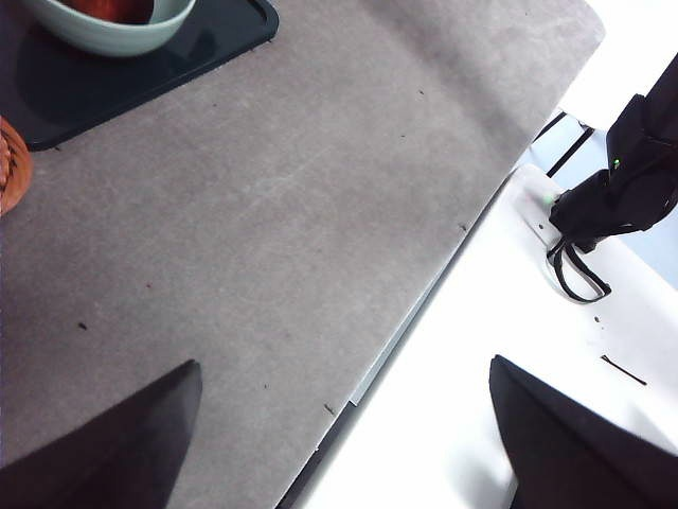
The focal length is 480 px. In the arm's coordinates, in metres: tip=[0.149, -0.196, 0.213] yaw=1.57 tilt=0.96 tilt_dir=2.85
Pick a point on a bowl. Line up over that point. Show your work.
Bowl: pixel (97, 36)
Where the gripper would land: (223, 472)
Offset right in the picture ≈ -0.121 m
Offset up in the picture ≈ 0.243 m
Picture right, in the arm's axes = (cos(yaw), sin(yaw)) = (cos(1.57), sin(1.57)) = (0.001, 1.000)
Picture up, in the arm's axes = (-sin(yaw), cos(yaw)) = (-1.000, 0.001)
Move = offset right × picture right + offset up × picture up = -0.121 × (0.001, 1.000) + 0.243 × (-1.000, 0.001) = (-0.243, -0.121) m
Target = tip + move = (0.149, -0.196) + (-0.243, -0.121) = (-0.094, -0.317) m
Distance to move = √((-0.243)² + (-0.121)²) = 0.271 m
Lined up before the move (within 0.02 m)? 0.271 ≥ 0.02, so no
